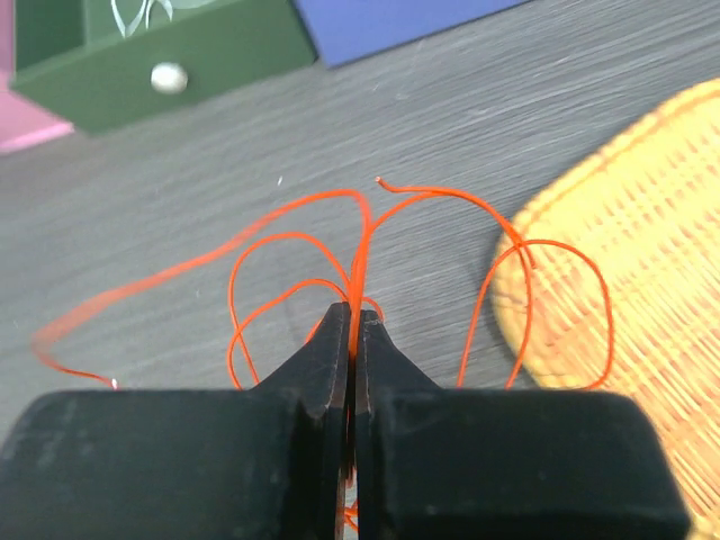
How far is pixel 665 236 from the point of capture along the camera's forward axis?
22.5cm

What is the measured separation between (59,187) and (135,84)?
10.8cm

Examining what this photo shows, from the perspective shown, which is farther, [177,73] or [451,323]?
[177,73]

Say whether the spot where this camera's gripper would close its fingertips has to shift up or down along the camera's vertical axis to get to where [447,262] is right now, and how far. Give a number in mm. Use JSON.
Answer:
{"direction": "up", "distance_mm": 22}

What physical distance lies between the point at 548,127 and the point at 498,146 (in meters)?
0.030

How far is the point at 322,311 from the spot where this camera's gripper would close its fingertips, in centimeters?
12.0

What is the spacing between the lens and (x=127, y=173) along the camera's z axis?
1.037ft

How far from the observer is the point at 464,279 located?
25.3 centimetres

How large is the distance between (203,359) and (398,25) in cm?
24.0

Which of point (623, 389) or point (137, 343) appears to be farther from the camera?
point (137, 343)

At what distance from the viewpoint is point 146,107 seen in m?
0.307

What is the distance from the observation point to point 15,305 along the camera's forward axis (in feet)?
1.039

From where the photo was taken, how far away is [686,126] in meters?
0.223

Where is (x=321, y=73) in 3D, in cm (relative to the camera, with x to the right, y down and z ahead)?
(-2.7, -13.2, 29.7)

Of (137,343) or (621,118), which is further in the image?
(137,343)

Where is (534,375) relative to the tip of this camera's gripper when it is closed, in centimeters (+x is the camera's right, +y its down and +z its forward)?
(8.8, 3.4, 6.5)

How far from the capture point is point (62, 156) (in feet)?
1.090

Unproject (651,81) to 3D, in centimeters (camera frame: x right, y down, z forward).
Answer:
(16.6, -10.8, 25.0)

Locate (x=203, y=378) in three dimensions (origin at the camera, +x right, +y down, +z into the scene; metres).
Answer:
(-0.100, 0.069, 0.276)

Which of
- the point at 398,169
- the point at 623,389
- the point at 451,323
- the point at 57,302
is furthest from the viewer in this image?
the point at 57,302

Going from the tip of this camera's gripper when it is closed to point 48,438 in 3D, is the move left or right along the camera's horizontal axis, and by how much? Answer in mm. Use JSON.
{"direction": "left", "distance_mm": 20}

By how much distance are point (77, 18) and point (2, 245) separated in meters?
0.185

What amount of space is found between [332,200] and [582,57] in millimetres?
173

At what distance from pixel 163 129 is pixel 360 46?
153 mm

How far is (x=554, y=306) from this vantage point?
0.732ft

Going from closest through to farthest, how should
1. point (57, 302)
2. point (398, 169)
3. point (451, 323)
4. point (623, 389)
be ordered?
point (623, 389) < point (451, 323) < point (398, 169) < point (57, 302)

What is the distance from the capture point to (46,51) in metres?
0.302
